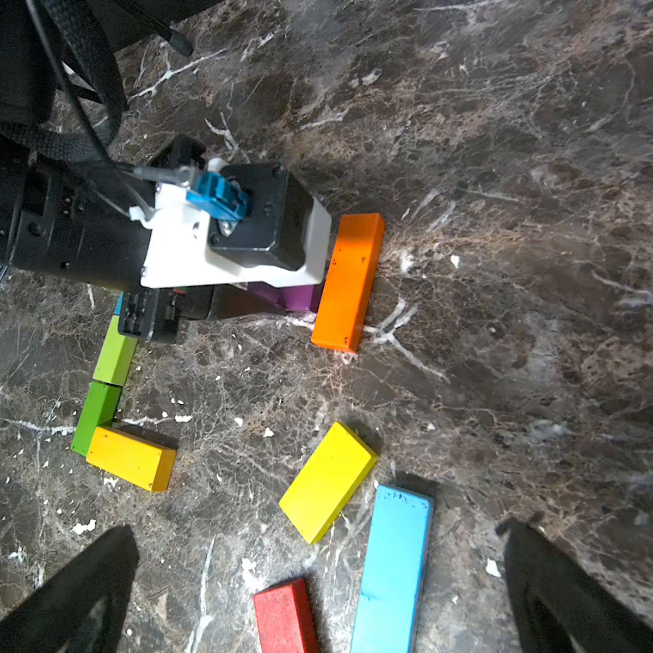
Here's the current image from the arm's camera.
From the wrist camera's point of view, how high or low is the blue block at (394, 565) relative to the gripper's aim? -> Down 9.3cm
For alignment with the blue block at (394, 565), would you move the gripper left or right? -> Right
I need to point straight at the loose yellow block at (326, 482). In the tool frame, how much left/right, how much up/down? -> Right 0.7cm / down 8.0cm
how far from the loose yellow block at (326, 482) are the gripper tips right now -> 12.3cm
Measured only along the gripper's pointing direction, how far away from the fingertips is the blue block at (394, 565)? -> 5.6cm
